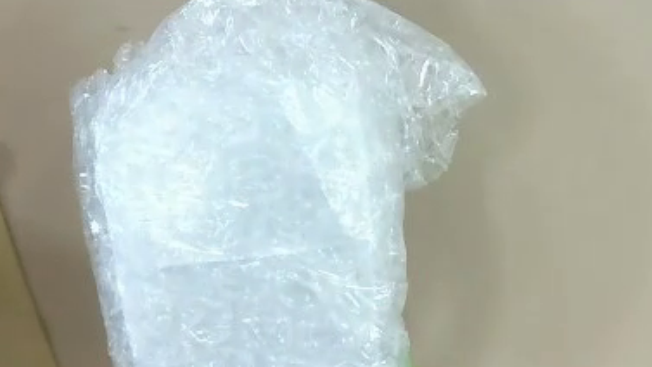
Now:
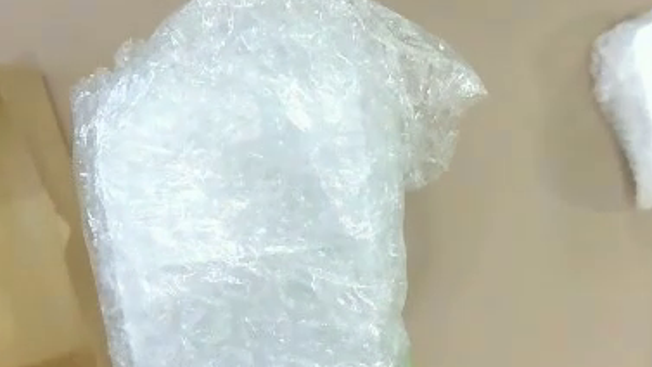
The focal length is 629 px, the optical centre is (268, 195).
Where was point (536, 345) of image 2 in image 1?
out of view
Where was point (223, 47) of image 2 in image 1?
moved
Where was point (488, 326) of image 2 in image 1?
out of view
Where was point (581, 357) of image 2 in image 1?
out of view
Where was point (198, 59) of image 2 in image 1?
moved
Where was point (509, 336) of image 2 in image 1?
out of view
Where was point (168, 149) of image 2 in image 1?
moved
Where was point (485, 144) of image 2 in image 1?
out of view
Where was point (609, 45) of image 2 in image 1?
out of view
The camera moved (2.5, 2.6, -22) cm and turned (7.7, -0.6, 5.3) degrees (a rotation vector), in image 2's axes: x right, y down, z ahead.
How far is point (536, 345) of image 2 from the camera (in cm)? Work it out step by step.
In image 1: out of view, so can't triangulate
Depth ~ 47.3 cm
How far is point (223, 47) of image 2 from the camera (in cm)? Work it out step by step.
In image 1: it moved, so can't triangulate
Depth ~ 9.6 cm
